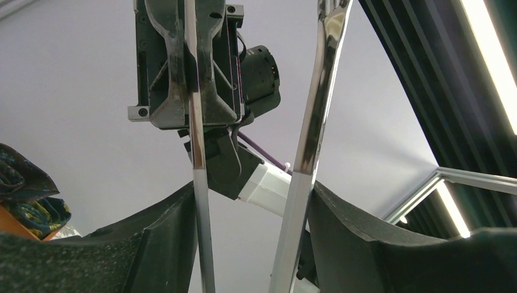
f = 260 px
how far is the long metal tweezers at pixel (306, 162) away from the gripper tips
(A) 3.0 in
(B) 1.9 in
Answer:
(B)
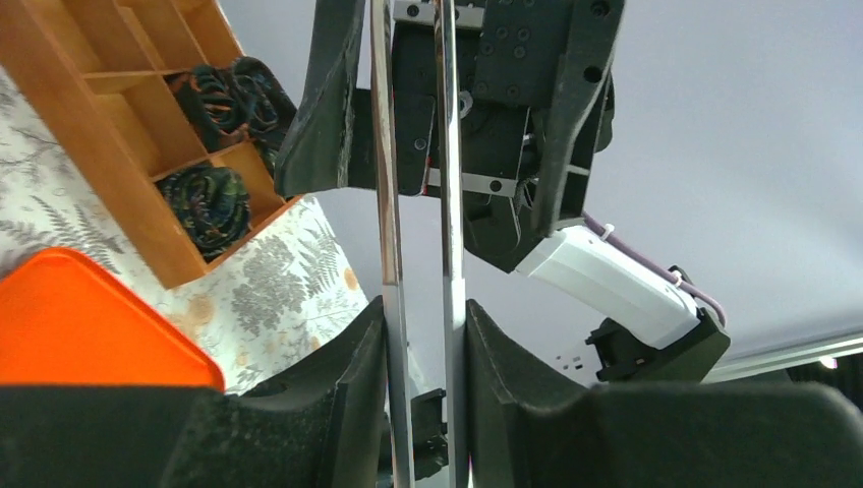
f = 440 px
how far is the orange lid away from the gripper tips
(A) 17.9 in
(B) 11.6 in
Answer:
(B)
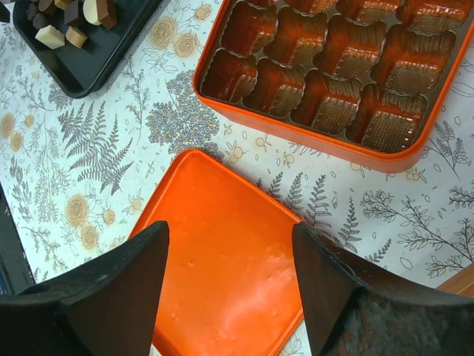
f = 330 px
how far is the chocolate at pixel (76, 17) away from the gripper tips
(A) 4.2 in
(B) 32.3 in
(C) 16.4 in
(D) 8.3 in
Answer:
(C)
